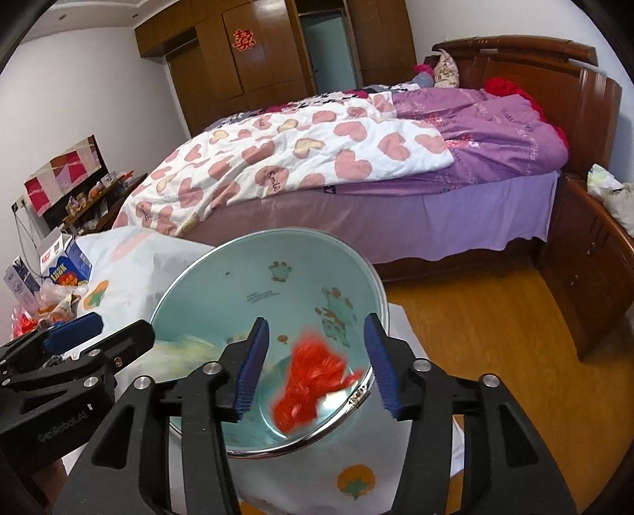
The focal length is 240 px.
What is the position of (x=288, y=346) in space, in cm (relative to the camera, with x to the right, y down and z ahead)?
(-4.0, 13.7, 37.2)

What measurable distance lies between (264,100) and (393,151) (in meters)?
2.849

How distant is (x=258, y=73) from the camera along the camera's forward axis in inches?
94.76

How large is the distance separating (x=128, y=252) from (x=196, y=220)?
0.491 meters

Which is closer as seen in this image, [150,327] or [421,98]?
[150,327]

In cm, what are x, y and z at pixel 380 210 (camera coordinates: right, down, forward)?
(19.9, -14.8, 70.0)

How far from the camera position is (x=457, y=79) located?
115.5 centimetres

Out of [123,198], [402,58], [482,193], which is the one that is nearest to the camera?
[482,193]

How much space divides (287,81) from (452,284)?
9.808ft

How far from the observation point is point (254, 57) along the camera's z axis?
224.8 cm

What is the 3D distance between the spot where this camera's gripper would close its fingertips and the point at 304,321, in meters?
0.222

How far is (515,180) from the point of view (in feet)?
1.866

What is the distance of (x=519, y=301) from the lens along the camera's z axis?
725 millimetres

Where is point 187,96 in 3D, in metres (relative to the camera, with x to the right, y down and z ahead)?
(-2.067, -2.691, 2.951)

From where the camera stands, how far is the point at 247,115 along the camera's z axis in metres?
1.597

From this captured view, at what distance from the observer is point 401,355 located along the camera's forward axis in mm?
87

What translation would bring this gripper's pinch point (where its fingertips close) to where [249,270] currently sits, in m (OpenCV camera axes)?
(-0.080, -0.024, 0.163)

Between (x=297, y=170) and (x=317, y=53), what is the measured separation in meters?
3.597

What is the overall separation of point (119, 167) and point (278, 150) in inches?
103.39

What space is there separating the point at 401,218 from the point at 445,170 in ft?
0.668

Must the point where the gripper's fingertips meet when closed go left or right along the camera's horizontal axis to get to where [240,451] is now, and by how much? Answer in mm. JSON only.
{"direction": "left", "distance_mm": 44}

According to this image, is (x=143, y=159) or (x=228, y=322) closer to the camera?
(x=228, y=322)

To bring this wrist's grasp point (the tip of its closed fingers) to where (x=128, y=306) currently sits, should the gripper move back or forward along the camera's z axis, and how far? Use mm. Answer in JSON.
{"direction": "forward", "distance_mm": 71}

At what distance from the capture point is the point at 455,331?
0.734 metres

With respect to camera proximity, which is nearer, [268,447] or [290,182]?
[268,447]

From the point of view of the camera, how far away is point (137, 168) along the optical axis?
2.367 metres

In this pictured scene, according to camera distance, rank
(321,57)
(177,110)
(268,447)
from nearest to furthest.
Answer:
(268,447) → (321,57) → (177,110)
